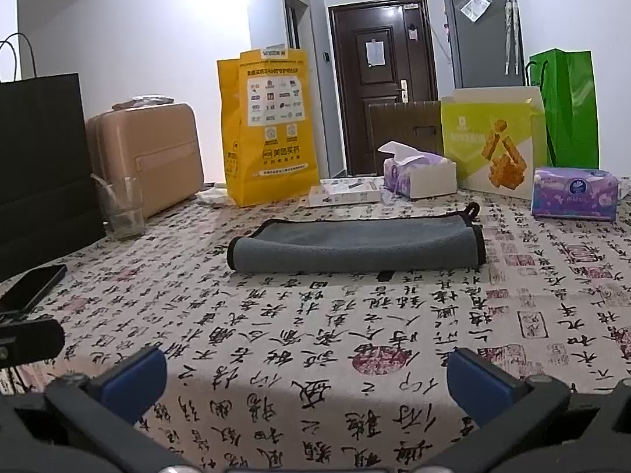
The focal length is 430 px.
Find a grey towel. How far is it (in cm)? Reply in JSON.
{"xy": [431, 242], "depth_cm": 45.8}
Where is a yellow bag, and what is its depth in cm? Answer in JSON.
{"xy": [270, 159], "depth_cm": 84.3}
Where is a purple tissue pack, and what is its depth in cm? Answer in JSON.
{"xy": [564, 193], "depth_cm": 55.2}
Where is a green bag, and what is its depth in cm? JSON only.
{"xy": [564, 77], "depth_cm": 64.3}
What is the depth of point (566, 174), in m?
0.552
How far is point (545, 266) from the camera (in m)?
0.427
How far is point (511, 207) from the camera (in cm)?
65.8
